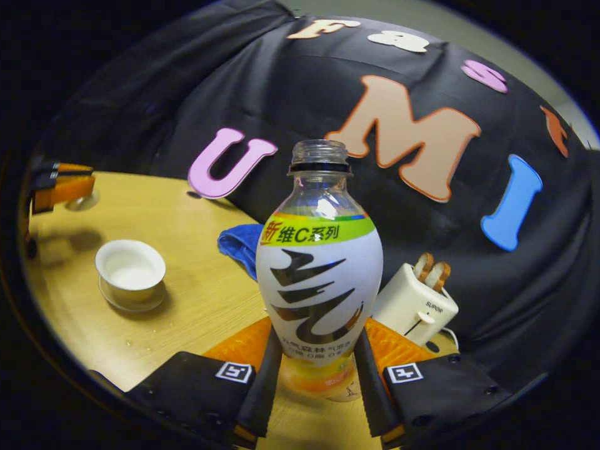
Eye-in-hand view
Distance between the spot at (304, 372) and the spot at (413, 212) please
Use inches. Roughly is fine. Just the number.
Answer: 20
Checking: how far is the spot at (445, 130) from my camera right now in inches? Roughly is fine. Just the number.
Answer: 15
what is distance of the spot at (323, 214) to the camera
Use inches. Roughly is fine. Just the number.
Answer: 3
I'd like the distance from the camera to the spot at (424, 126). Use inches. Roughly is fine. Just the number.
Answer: 16
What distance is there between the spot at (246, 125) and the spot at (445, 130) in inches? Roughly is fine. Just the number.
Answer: 27
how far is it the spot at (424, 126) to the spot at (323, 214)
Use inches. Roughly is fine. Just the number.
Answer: 21
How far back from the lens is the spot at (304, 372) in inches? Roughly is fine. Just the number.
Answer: 4
